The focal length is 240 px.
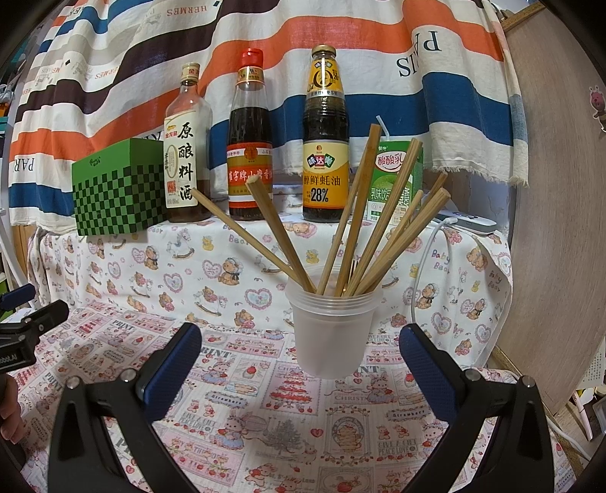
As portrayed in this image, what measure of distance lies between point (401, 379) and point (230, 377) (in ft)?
0.608

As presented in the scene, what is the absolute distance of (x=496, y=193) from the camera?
0.878 feet

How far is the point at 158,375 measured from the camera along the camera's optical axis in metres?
0.059

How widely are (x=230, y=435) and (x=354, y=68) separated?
44.8cm

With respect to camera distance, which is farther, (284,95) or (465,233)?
(284,95)

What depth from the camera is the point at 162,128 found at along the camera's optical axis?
355 millimetres

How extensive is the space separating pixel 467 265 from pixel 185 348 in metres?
0.317

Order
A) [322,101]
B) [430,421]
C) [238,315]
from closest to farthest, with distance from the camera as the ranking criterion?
[430,421] → [322,101] → [238,315]

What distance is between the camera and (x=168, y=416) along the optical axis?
14.6 cm

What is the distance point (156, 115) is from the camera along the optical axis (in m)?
0.329

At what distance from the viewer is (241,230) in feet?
0.685

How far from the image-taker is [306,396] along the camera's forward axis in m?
0.194

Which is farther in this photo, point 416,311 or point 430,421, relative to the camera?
point 416,311

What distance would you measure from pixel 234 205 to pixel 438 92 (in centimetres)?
28.9

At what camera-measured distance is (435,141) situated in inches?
8.23

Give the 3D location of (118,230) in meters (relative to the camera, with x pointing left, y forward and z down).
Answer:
(0.267, 0.260, -0.027)

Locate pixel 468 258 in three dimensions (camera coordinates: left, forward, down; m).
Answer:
(-0.218, 0.250, 0.014)

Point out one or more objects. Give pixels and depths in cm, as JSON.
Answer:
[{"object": "cup", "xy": [328, 335], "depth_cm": 19.7}]
